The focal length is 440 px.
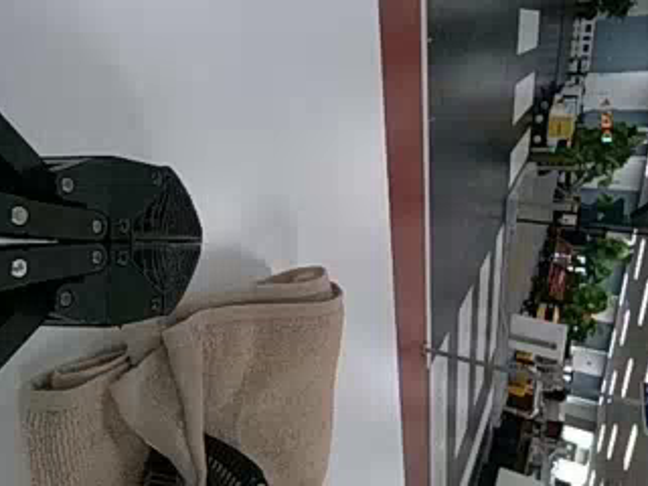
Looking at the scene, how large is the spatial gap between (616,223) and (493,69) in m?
2.910

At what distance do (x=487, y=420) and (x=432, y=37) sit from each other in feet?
21.950

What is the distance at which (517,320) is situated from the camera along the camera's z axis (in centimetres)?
728.0

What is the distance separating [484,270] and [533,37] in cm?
403.5

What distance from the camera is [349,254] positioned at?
47.4 centimetres

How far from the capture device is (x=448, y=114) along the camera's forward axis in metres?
3.456

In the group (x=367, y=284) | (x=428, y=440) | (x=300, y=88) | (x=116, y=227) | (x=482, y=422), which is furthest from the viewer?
(x=482, y=422)

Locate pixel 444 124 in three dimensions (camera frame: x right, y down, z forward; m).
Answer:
(0.947, -0.929, 3.384)

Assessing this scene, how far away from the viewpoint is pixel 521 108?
6.570 meters

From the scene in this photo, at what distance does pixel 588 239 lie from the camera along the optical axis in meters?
12.022

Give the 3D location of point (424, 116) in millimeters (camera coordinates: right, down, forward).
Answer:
(689, -867, 2966)

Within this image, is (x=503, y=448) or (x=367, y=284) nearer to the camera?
(x=367, y=284)

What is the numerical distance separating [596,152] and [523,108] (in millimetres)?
2203

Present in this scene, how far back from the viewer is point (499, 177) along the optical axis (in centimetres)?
570.0

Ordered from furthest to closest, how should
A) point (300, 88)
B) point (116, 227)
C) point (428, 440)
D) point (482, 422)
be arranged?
point (482, 422) → point (428, 440) → point (300, 88) → point (116, 227)

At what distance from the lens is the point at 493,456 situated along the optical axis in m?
8.225

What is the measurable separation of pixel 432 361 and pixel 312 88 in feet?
12.574

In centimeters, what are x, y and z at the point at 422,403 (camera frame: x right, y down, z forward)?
(87.3, 142.6, 383.8)

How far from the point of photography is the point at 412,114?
276.1cm

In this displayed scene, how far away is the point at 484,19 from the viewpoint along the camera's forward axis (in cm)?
410.3

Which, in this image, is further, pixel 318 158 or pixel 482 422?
pixel 482 422

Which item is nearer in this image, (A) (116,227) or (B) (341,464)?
(A) (116,227)

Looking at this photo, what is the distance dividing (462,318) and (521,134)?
3752 millimetres
